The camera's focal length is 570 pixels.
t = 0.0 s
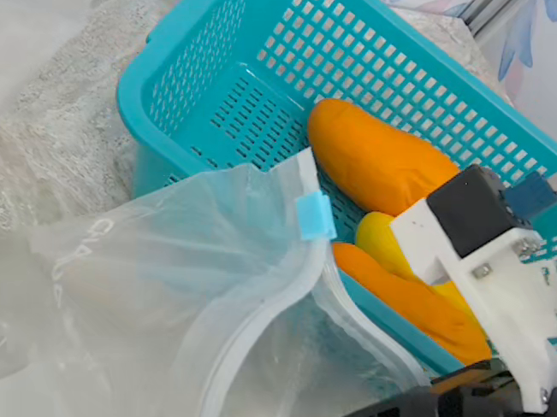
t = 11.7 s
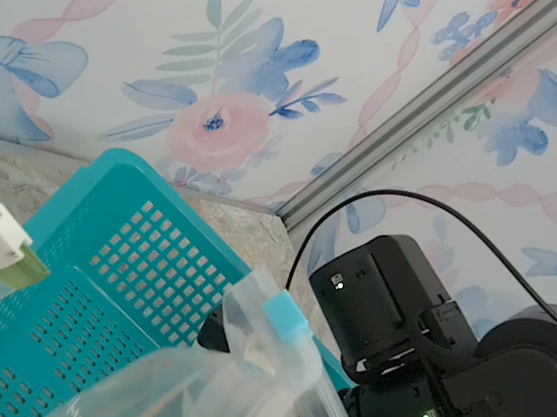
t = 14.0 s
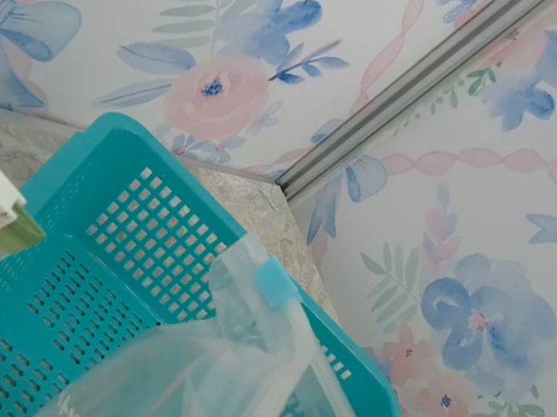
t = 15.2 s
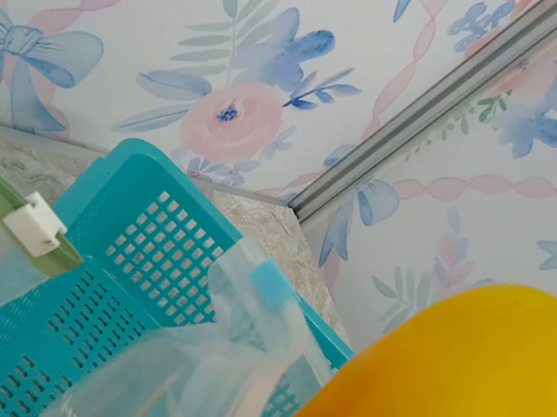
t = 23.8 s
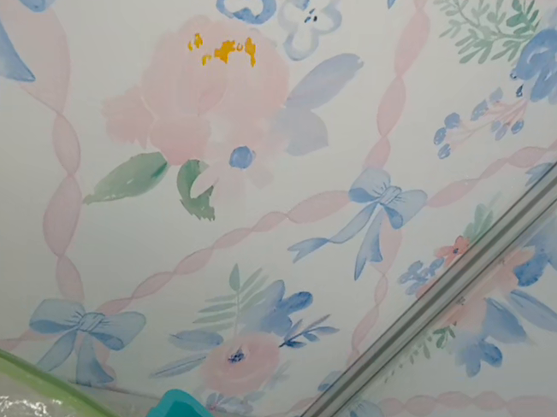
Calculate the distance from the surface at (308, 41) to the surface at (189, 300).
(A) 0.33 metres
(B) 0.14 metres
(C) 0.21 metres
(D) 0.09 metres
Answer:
(A)
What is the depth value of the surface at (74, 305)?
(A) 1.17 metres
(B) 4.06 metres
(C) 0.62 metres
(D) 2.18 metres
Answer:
(C)
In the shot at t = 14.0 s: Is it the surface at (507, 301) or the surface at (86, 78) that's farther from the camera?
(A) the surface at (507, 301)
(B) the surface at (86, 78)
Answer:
(A)
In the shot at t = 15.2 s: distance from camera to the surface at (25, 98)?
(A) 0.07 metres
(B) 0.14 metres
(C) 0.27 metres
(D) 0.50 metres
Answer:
(D)
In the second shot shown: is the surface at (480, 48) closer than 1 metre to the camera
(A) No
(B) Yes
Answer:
(B)
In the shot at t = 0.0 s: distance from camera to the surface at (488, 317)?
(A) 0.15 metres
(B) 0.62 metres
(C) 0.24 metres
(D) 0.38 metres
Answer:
(C)
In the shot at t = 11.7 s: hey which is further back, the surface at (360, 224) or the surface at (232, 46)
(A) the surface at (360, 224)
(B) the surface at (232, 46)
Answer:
(A)
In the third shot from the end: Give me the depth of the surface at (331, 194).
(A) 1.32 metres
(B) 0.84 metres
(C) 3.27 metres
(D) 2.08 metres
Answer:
(B)
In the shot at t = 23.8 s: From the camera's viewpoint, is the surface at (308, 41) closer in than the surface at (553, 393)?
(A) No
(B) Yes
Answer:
(B)
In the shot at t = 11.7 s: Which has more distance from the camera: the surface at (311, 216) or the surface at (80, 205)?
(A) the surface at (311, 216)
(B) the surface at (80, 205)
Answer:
(A)
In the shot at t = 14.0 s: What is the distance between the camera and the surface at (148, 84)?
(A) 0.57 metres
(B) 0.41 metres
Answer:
(A)
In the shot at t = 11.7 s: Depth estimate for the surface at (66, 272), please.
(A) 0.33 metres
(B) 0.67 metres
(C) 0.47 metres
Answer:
(C)
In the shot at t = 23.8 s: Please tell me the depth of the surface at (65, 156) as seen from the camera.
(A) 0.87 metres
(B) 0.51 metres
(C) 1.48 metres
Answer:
(B)
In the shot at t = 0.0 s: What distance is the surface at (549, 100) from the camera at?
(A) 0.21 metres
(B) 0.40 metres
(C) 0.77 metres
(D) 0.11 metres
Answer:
(C)
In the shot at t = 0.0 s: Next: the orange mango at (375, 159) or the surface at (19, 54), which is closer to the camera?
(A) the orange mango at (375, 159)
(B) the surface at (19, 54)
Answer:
(B)
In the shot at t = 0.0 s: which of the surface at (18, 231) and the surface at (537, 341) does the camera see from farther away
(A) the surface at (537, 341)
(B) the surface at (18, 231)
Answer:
(B)
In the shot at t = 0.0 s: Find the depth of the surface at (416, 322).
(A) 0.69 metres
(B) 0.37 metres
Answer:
(B)
